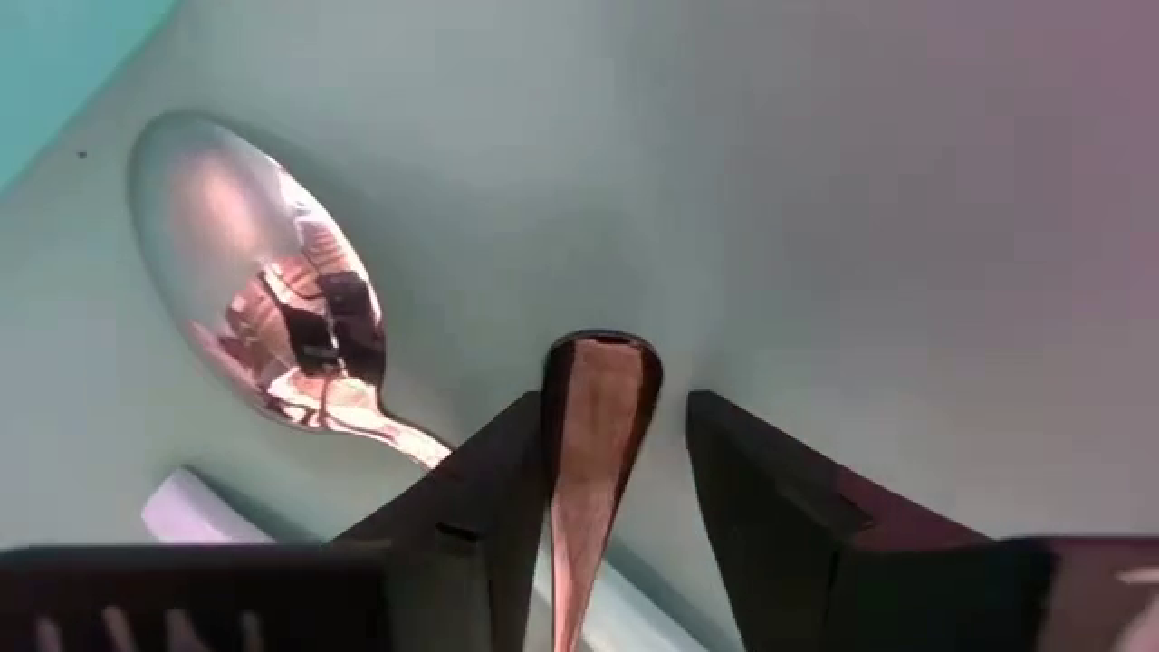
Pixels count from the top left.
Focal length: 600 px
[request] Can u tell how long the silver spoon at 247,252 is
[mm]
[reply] 68 millimetres.
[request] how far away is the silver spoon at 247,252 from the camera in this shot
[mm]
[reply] 107 millimetres.
